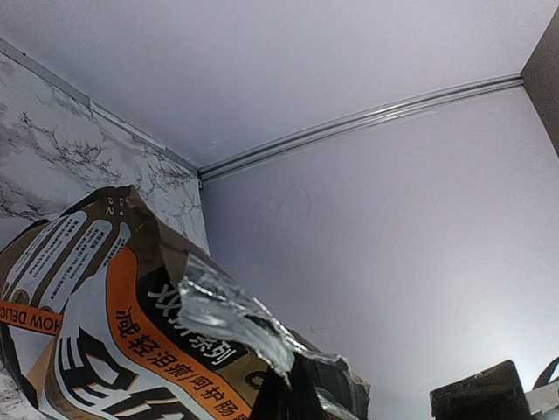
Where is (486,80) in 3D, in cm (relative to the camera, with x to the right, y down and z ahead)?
(55.0, -36.8, 61.9)

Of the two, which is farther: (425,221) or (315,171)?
(315,171)

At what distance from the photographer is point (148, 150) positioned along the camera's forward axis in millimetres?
530

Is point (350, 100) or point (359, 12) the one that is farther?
point (350, 100)

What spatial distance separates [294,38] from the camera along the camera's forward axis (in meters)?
0.42

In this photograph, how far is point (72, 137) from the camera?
33.5 cm

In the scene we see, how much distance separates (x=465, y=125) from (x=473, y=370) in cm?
60.6

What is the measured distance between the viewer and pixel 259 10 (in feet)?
1.17

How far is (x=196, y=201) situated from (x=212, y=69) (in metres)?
0.32

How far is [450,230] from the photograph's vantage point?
23.91 inches

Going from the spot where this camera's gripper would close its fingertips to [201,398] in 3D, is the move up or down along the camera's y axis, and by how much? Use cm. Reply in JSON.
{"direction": "down", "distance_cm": 2.6}

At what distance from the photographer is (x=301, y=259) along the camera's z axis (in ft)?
2.23

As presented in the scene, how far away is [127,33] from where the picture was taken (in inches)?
12.63

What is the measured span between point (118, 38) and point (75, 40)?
0.213ft

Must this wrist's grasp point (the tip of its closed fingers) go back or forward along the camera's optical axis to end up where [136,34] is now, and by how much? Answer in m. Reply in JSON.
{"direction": "forward", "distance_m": 0.235}

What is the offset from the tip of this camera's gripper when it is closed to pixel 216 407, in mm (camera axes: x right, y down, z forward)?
(-32, 34, 19)

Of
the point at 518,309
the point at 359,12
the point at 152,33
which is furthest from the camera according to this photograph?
the point at 518,309

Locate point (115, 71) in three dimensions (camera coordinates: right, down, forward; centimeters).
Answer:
(-26.8, -22.8, 37.5)

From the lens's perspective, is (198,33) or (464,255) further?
(464,255)

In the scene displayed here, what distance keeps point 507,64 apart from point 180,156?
0.89 meters

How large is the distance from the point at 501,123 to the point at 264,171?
0.66m

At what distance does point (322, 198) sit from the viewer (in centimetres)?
69.7

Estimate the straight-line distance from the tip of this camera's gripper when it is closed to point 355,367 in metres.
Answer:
0.60

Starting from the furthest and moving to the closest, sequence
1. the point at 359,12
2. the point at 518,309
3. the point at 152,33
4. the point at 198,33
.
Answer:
the point at 518,309, the point at 359,12, the point at 198,33, the point at 152,33

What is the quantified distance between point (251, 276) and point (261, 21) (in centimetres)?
54.5

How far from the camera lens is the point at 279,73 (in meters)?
0.50

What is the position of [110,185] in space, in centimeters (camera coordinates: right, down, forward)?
(-27.1, -4.6, 40.1)
